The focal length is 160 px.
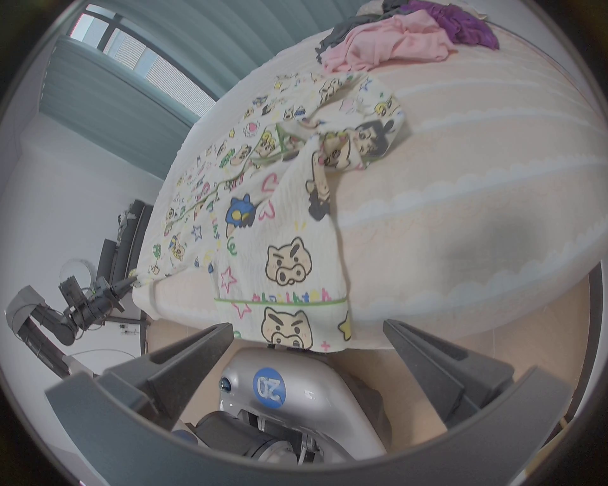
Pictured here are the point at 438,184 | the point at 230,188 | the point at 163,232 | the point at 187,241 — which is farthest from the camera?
the point at 163,232

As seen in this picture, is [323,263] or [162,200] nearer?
[323,263]

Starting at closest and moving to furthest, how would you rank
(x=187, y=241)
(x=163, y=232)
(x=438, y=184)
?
(x=438, y=184) → (x=187, y=241) → (x=163, y=232)

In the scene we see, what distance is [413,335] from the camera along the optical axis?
0.06 m

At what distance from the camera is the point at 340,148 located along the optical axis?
0.13m

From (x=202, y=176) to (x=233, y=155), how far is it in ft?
0.44

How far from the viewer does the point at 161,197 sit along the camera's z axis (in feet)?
2.25

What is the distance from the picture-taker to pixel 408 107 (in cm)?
13.0

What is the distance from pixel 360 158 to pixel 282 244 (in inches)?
3.96

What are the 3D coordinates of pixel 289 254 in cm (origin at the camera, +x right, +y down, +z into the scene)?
(-1.1, 1.0, 13.4)

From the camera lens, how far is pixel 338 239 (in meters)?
0.12

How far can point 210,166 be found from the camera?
0.35 m

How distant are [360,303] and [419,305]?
1.63 inches

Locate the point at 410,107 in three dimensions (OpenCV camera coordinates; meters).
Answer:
(0.121, -0.152, 0.129)

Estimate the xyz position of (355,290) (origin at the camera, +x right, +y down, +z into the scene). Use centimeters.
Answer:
(3.8, 3.4, 11.3)

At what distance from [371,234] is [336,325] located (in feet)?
0.23

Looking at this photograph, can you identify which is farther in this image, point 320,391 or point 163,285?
point 163,285

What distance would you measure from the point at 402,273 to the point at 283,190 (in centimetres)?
11.3

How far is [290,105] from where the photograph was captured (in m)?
0.23

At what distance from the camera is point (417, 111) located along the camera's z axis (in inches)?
4.86

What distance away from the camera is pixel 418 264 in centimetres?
9.6

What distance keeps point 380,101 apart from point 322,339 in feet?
0.81

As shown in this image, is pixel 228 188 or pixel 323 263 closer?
pixel 323 263
